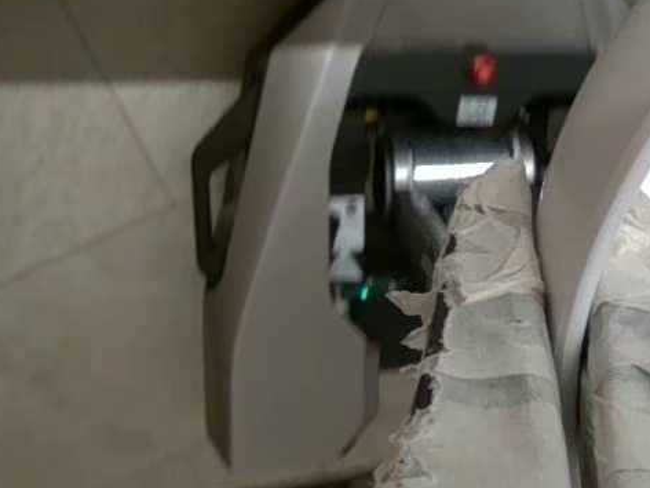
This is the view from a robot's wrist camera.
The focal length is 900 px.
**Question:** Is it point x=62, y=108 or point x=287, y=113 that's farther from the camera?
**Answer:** point x=62, y=108

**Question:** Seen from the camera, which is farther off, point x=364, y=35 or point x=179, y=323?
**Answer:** point x=179, y=323

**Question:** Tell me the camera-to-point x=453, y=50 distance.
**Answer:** 903 mm

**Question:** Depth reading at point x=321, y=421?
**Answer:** 1000 mm

